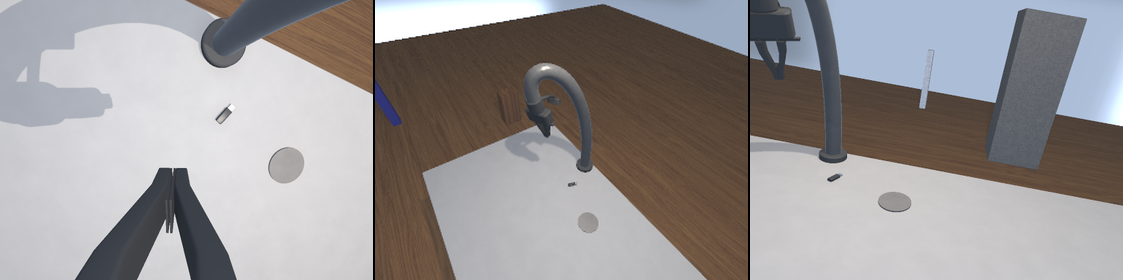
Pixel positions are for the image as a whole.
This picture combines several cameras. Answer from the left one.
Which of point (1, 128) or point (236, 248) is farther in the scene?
point (236, 248)

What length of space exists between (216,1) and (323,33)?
640 mm

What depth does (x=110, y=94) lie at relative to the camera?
395 millimetres

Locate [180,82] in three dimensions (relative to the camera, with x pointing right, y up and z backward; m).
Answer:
(-0.012, 0.120, -0.409)

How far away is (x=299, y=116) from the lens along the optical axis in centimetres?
46.0

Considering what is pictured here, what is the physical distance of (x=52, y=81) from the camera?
377mm

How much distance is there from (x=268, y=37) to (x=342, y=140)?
31.99 inches

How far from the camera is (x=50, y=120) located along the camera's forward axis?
390 mm

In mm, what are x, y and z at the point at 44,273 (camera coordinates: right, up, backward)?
(-329, -310, -455)

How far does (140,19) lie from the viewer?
1.230 feet

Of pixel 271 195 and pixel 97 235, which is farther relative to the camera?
pixel 271 195

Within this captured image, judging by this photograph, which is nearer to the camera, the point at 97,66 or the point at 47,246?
the point at 97,66

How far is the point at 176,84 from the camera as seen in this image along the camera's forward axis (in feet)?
1.339

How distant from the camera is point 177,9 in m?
0.380

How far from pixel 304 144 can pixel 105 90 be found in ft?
1.546

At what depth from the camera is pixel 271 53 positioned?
16.59 inches

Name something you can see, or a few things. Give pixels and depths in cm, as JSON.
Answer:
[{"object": "USB stick", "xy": [225, 113], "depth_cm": 42.5}, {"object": "coaster", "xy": [286, 165], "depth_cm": 47.7}]

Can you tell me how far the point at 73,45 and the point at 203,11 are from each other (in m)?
0.258
